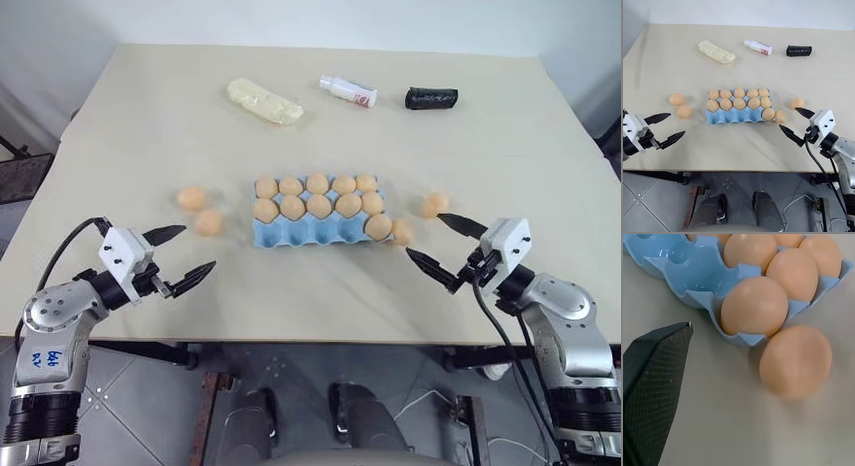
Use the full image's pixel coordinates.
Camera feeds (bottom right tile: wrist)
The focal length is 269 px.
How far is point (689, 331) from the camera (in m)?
0.102
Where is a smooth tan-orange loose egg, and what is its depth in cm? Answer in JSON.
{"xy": [794, 360], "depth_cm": 14.5}
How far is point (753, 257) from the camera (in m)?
0.214
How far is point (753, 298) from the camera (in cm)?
15.9
